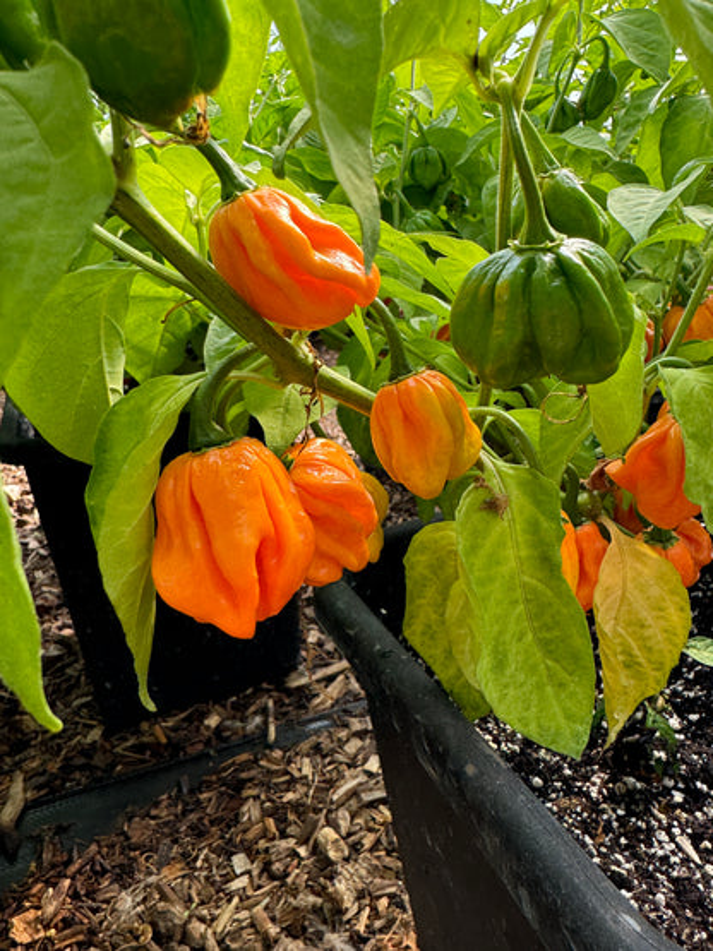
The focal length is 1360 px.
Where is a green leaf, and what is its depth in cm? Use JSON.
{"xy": [134, 504], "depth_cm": 37.5}
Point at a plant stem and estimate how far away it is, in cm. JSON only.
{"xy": [235, 304], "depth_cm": 36.4}
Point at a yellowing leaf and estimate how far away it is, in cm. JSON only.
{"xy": [636, 624], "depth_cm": 46.6}
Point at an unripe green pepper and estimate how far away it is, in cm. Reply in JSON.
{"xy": [540, 297], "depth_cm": 36.8}
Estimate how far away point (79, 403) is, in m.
0.404
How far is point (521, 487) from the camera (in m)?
0.428
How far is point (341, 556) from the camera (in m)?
0.439
